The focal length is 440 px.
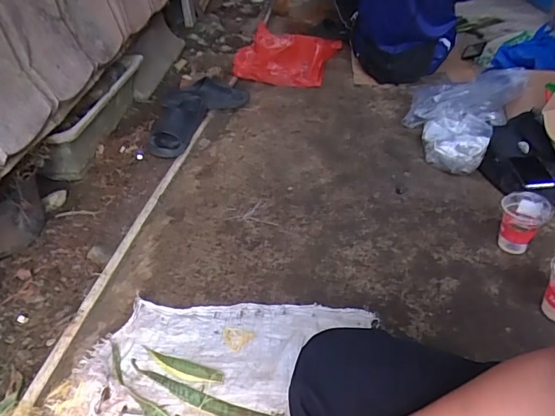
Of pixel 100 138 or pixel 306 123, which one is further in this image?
pixel 306 123

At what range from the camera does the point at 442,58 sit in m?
1.763

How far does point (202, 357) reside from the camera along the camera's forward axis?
0.779 meters

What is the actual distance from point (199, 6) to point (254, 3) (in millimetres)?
386

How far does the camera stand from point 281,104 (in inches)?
61.96

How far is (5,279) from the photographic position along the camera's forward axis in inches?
36.22

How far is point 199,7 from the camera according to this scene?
1732 mm

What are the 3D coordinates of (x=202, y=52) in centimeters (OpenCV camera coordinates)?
(-28.2, -58.7, 165.2)

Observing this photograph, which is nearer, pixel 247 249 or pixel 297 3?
pixel 247 249

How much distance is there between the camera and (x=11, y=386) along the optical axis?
746 millimetres

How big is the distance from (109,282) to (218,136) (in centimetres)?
61.6

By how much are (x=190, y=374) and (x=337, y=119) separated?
39.19 inches

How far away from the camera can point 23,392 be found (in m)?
0.742

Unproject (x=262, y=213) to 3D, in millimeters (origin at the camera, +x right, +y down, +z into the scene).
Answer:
(-38, 13, 1087)

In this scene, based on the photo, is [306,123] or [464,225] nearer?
[464,225]

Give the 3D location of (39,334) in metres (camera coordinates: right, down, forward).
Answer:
(-0.447, 0.239, 0.822)

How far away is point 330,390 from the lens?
1.656 feet

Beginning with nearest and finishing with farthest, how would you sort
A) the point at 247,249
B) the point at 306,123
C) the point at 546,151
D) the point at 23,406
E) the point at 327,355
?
the point at 327,355 < the point at 23,406 < the point at 247,249 < the point at 546,151 < the point at 306,123

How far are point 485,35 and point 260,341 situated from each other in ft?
6.942

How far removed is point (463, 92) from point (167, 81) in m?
0.996

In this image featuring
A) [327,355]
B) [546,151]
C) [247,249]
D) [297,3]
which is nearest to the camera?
[327,355]

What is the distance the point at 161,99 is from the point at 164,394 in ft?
3.303

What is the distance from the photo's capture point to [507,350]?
0.786m
